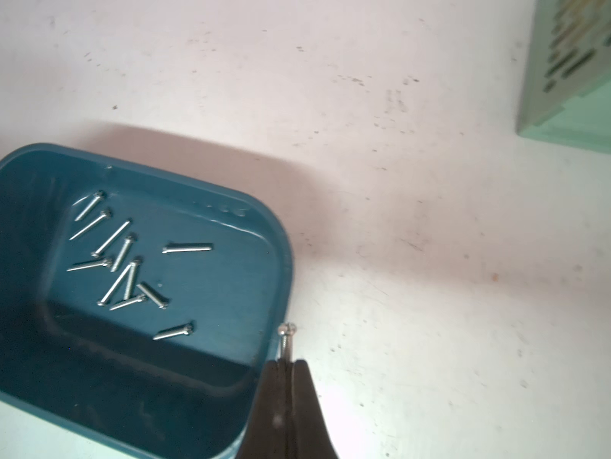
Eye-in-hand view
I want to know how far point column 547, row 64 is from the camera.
Approx. 22.0 cm.
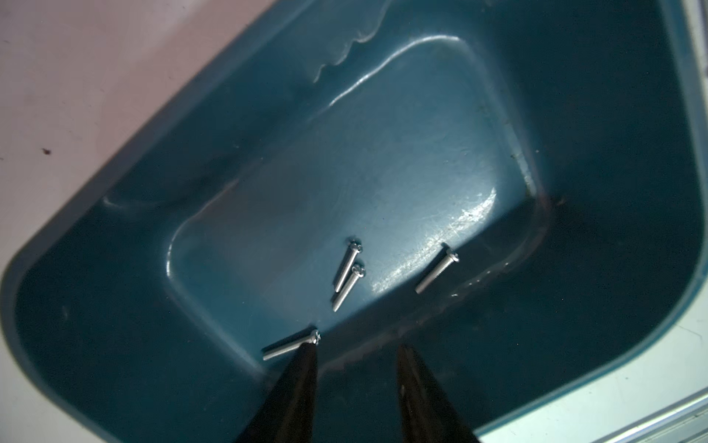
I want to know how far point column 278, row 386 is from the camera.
Approx. 7.2 cm.
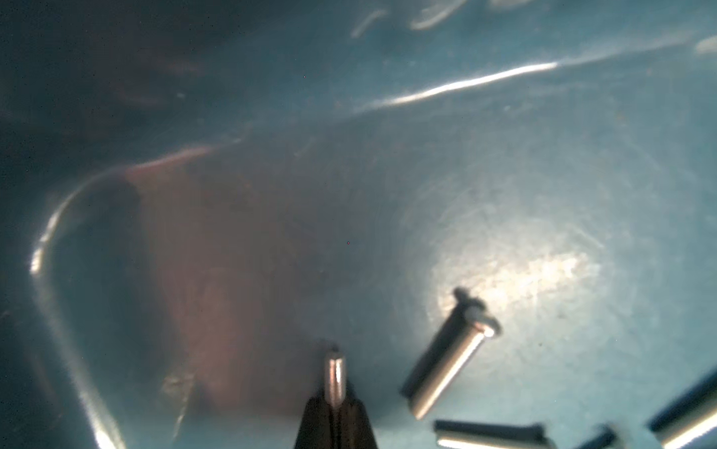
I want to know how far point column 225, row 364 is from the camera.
Approx. 9.4 cm.
